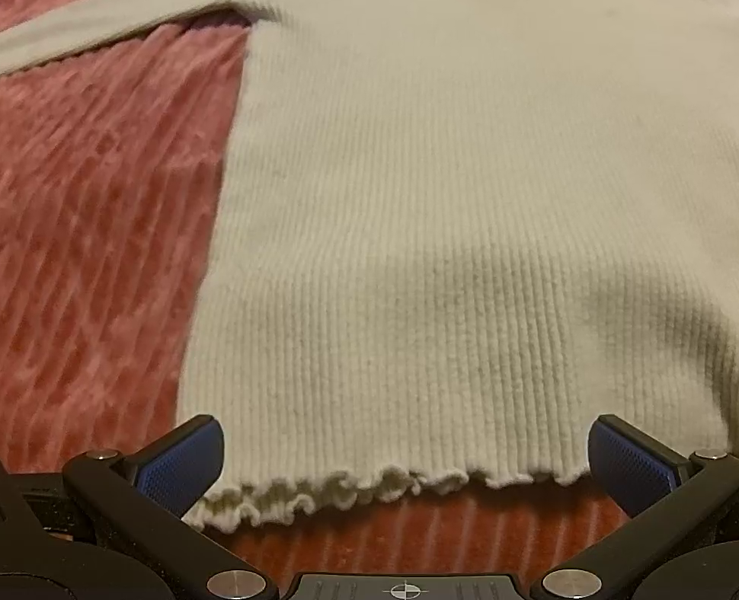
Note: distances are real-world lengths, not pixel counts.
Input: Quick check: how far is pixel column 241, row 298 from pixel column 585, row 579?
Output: Around 7.4 inches, point to point.
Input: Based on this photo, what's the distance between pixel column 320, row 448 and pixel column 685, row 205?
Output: Somewhere around 8.1 inches.
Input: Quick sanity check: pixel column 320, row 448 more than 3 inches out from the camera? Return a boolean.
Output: True
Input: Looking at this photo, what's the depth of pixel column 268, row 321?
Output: Roughly 8.7 inches from the viewpoint.
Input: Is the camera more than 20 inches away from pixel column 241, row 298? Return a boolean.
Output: False
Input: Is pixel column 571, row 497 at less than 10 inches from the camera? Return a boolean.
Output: True
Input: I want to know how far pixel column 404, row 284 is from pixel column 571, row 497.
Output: ~4.1 inches
